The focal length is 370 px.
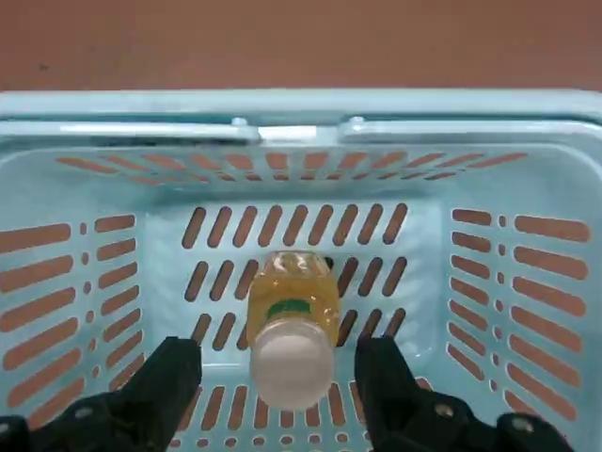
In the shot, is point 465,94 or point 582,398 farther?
point 582,398

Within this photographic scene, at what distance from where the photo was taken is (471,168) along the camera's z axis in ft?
0.736

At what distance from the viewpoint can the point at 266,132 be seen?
0.144 m

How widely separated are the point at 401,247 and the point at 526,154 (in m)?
0.162

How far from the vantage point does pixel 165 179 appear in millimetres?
259

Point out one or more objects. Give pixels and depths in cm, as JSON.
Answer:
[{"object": "juice bottle", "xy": [293, 330], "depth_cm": 17.0}]

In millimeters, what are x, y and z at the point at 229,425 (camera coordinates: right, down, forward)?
(-55, 142, 263)

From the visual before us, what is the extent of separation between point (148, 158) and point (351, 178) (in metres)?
0.156

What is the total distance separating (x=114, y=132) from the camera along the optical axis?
5.30 inches

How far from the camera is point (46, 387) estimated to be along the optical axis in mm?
198

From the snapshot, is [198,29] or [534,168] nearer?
[534,168]

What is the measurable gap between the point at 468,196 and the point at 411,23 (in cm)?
15.5

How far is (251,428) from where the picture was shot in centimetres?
25.9

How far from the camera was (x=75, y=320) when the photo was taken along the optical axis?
0.222 metres

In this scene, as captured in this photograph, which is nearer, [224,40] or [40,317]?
[40,317]

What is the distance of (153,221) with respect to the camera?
1.011ft

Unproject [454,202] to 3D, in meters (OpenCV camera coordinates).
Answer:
(0.123, -0.022, 0.297)

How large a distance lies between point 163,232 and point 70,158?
0.499ft
